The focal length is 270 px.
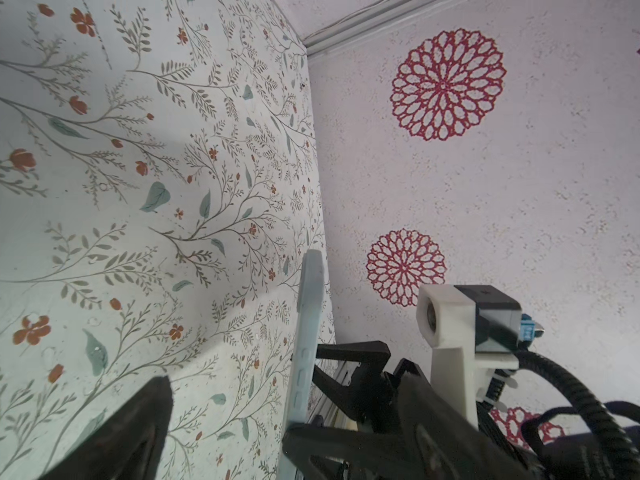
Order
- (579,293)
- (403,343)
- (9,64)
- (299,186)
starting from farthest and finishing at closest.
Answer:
(403,343) → (579,293) → (299,186) → (9,64)

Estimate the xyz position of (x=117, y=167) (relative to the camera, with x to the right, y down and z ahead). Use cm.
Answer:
(-15.8, -5.3, 19.0)

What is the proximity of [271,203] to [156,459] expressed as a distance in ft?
1.160

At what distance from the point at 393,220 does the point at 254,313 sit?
0.427 metres

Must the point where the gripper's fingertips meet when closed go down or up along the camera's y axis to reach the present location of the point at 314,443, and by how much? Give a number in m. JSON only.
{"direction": "down", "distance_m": 0.053}

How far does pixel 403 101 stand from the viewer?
63.5cm

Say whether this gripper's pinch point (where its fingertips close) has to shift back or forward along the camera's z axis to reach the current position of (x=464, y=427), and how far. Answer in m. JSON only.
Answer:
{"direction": "back", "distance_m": 0.018}

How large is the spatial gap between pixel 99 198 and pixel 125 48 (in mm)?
125

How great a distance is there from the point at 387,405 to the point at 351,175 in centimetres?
53.2

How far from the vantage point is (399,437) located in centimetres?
15.5

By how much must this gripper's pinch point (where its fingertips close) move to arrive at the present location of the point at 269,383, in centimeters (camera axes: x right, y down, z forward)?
(-5.8, 13.6, 27.6)

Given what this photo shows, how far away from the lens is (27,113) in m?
0.141

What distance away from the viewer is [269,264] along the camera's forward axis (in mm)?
392

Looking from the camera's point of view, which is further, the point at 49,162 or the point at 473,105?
the point at 473,105

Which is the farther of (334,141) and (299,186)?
(334,141)

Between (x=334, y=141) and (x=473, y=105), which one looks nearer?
(x=473, y=105)

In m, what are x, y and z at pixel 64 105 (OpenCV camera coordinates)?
(-0.172, -0.085, 0.160)

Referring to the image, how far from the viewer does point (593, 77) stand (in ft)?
1.745

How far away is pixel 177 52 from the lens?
0.258 metres

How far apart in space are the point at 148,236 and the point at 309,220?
0.361 meters

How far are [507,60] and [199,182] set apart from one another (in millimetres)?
628

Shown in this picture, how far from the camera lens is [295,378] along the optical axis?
14.6 cm

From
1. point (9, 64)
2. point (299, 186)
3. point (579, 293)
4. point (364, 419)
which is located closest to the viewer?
point (9, 64)

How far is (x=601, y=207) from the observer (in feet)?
1.781

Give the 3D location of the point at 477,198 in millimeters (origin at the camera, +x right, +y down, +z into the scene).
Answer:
(320, -81, 603)

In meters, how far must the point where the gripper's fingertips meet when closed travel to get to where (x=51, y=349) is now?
0.159

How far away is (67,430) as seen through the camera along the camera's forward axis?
0.150 meters
